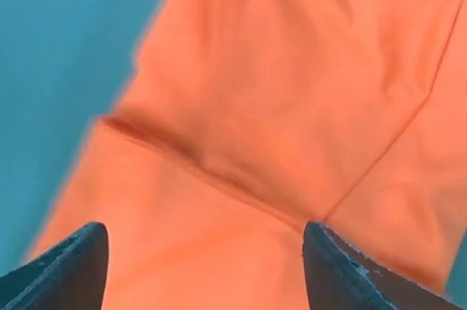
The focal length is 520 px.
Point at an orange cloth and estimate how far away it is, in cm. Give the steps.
Location: (309, 84)
Edge pixels: (110, 113), (445, 277)
Span in the image = √((445 − 110)² + (277 − 113)²) = 373 px
Actual span ≈ 20.5 cm
Distance from the camera = focal length × actual span ÷ span in the image = 520 × 20.5 ÷ 373 = 28.6 cm
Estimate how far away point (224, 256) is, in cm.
27.0
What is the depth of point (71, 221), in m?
0.310
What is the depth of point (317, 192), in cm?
26.4
